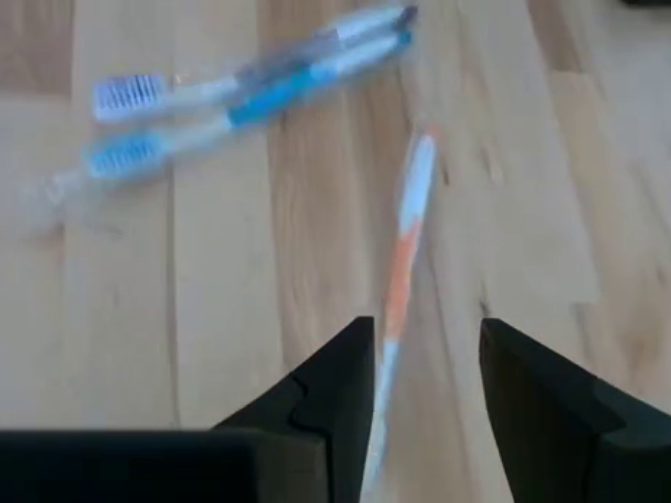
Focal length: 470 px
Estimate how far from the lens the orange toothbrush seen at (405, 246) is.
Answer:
The depth is 9.3 in.
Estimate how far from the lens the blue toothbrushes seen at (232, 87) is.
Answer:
The depth is 9.5 in.
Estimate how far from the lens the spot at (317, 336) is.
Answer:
The depth is 8.5 in.
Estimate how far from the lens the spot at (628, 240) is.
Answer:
The depth is 10.3 in.
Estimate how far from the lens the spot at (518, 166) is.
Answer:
The depth is 10.3 in.
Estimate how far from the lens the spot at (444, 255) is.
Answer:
The depth is 9.4 in.
